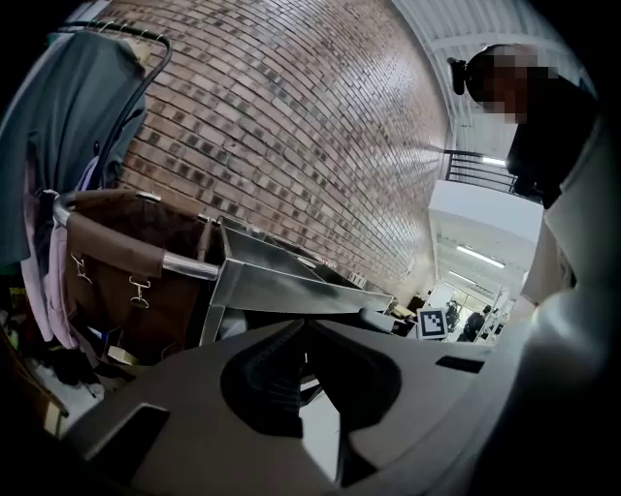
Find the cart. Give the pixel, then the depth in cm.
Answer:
(282, 290), 24 cm
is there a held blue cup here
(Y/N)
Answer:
N.
